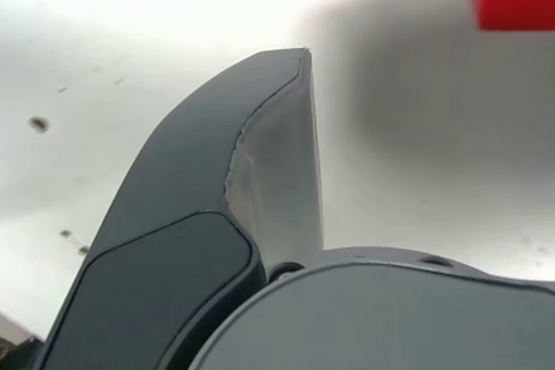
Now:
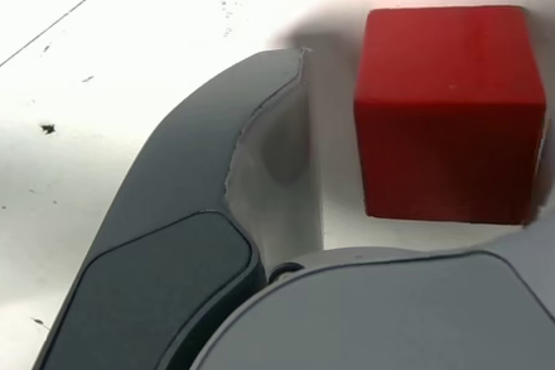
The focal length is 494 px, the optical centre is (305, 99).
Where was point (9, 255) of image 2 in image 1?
[54, 151]
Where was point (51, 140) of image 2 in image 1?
[131, 7]
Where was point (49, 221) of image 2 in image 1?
[107, 106]
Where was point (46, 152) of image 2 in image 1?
[122, 22]
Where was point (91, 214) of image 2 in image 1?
[153, 95]
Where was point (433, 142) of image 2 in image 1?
out of view
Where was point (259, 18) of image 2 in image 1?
out of view
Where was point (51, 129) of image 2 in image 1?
out of view
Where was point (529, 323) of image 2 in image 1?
on the gripper
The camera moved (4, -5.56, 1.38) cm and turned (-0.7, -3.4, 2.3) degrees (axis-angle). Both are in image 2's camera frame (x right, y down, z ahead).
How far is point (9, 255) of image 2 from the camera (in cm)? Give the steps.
In image 1: (54, 151)
Lens distortion: small
Corrected for the turn = (54, 151) rotated by (0.7, 3.4, -2.3) degrees = (92, 153)
Disparity in y = 153 - 255 = -102 px
Pixels from centre = 153 - 99 = 54 px
Depth = (focal length * move down - pixels from centre * move ahead) / disparity = (494 * (-5.56) - 54 * 1.38) / (-102) = (-2746.64 - 74.52) / (-102) = -2821.16 / (-102) = 27.7 cm
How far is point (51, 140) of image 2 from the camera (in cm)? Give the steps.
In image 1: (131, 7)
Lens distortion: small
Corrected for the turn = (131, 7) rotated by (0.7, 3.4, -2.3) degrees = (159, 9)
Disparity in y = 9 - 140 = -131 px
Pixels from centre = 9 - 99 = -90 px
Depth = (focal length * move down - pixels from centre * move ahead) / disparity = (494 * (-5.56) - (-90) * 1.38) / (-131) = (-2746.64 - (-124.2)) / (-131) = -2622.44 / (-131) = 20.0 cm
